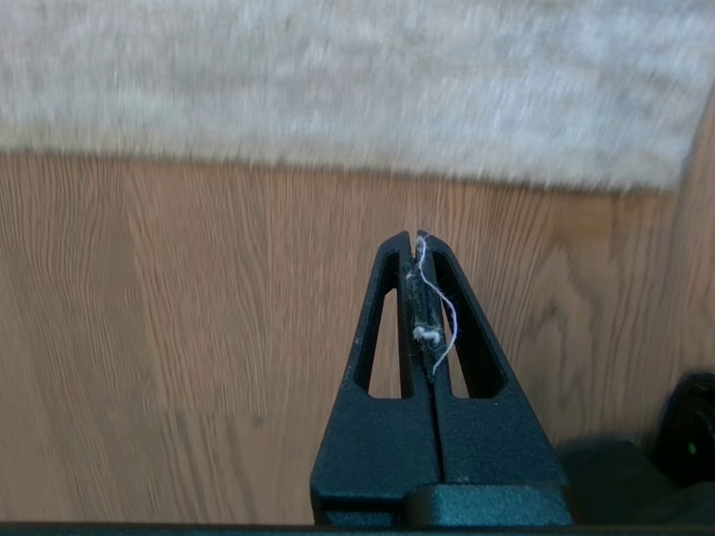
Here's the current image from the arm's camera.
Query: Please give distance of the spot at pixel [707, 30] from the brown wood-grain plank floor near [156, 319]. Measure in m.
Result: 0.541 m.
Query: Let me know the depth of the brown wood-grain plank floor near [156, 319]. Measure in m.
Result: 0.496 m.
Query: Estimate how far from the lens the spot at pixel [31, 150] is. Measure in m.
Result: 0.428 m.
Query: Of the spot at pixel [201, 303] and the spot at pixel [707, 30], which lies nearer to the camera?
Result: The spot at pixel [707, 30].
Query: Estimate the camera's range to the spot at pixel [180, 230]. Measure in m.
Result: 0.453 m.
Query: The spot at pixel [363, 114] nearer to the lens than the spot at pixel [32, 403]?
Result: Yes.
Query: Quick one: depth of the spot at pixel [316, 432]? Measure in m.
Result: 0.541 m.
